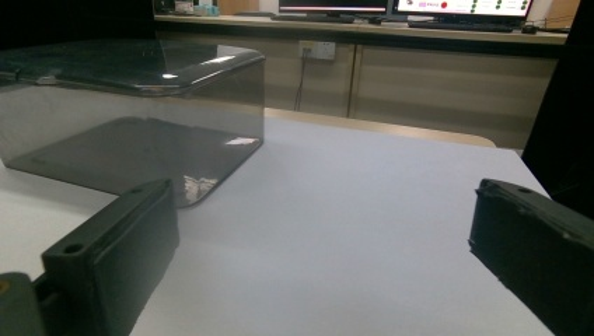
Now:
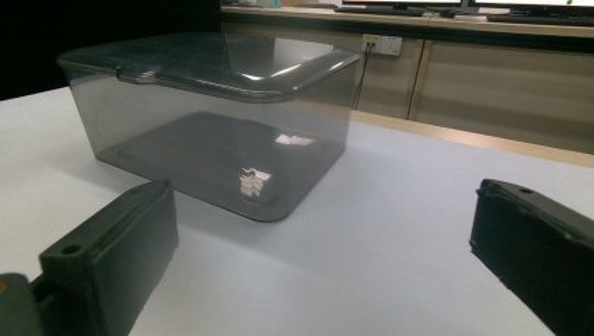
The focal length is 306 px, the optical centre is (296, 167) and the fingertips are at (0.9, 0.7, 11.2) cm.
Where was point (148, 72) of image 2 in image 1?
[48, 74]
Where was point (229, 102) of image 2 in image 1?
[128, 99]
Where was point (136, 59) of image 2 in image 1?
[37, 62]
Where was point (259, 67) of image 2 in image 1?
[161, 66]
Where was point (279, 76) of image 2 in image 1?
[179, 72]
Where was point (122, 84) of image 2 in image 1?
[24, 88]
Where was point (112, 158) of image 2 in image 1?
[25, 165]
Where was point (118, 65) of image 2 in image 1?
[17, 68]
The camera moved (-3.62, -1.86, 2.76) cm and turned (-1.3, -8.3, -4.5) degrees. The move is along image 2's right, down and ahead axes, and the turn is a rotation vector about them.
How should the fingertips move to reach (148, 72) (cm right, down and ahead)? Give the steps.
Same point in image 1: (48, 74)
Lens distortion: small, but the parallax is too slight for a reliable depth
Depth ≈ 21.2 cm
Right of the camera = (x - centre x) * depth / focal length = (148 - 296) * 21.2 / 306 = -10.3 cm
Down from the camera = (y - centre y) * depth / focal length = (72 - 167) * 21.2 / 306 = -6.6 cm
Offset = (right, down, depth) - fingertips = (-10.3, -6.6, 21.2) - (0.9, 0.7, 11.2) = (-11.2, -7.3, 10.0) cm
Between the fingers? no
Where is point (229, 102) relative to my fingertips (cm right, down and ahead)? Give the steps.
Same point in image 1: (128, 99)
Lens distortion: small
Without the rotation = (128, 99) rotated by (1.3, 8.3, 4.5) degrees = (187, 86)
Disparity in x = 187 - 229 = -42 px
Pixels from centre = 187 - 296 = -109 px
Depth = (focal length * move right - pixels from centre * move ahead) / disparity = (306 * (-3.62) - (-109) * 2.76) / (-42) = (-1107.72 - (-300.84)) / (-42) = -806.88 / (-42) = 19.2 cm
Right of the camera = (x - centre x) * depth / focal length = (229 - 296) * 19.2 / 306 = -4.2 cm
Down from the camera = (y - centre y) * depth / focal length = (102 - 167) * 19.2 / 306 = -4.1 cm
Offset = (right, down, depth) - fingertips = (-4.2, -4.1, 19.2) - (0.9, 0.7, 11.2) = (-5.1, -4.8, 8.0) cm
Between the fingers? no
